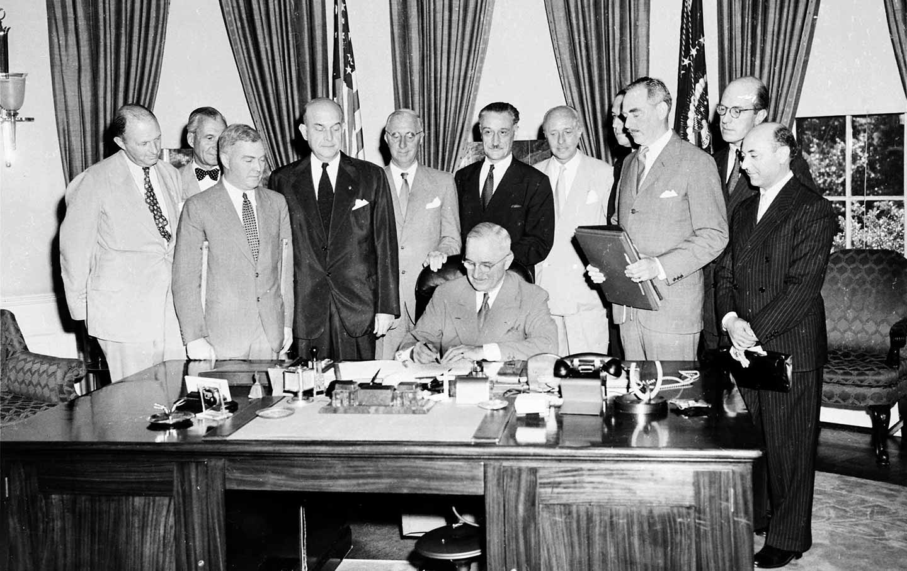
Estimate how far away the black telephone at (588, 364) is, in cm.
287.7
